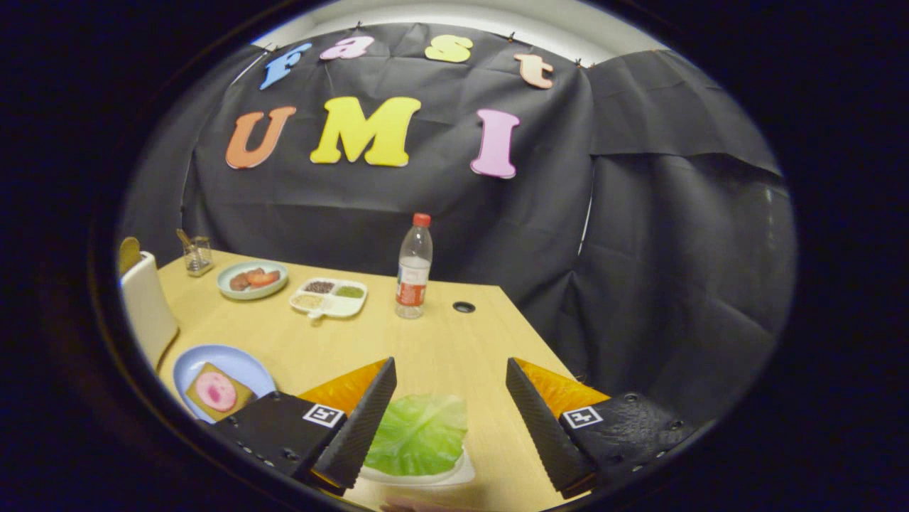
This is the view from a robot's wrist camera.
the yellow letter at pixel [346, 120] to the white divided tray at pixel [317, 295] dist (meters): 0.672
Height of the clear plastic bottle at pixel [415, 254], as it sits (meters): 0.232
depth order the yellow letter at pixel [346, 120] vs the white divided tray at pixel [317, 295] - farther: yellow letter
